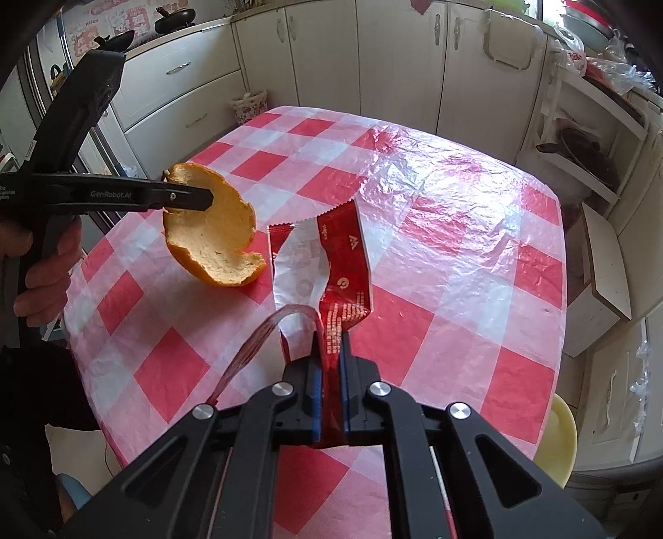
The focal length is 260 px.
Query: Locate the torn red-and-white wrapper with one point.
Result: column 327, row 265
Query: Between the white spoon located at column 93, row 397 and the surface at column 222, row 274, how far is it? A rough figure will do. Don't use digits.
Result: not found
